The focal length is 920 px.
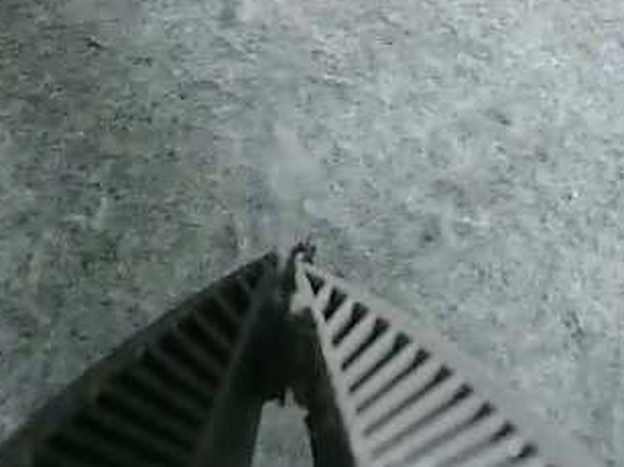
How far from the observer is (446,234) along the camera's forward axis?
26.8 cm

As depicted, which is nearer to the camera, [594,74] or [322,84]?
[322,84]

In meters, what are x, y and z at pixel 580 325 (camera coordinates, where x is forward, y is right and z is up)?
(0.257, 0.075, -0.026)

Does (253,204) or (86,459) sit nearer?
(86,459)

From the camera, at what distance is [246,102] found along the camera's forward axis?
28.8 centimetres

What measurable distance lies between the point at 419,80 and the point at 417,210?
0.200 feet

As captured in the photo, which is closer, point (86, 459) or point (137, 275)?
point (86, 459)

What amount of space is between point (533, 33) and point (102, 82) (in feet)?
0.542

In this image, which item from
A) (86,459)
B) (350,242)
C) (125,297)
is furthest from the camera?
(350,242)

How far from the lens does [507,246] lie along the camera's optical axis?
27.0 centimetres

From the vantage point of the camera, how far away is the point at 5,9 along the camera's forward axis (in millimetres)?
293

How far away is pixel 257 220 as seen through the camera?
0.258 meters

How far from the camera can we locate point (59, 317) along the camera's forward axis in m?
0.227

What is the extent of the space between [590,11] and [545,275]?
0.487ft

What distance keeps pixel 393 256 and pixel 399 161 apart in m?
0.039

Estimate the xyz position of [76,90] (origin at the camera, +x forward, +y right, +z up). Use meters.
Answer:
(0.276, -0.071, 0.043)

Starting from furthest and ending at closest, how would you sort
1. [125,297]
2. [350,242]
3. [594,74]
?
[594,74]
[350,242]
[125,297]

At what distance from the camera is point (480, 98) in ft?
1.025

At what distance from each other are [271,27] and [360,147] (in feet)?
0.201

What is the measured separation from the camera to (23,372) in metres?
0.217

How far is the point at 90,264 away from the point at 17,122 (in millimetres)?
54

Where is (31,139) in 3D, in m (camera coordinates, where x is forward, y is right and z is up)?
(0.260, -0.079, 0.027)

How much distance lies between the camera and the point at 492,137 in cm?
30.1
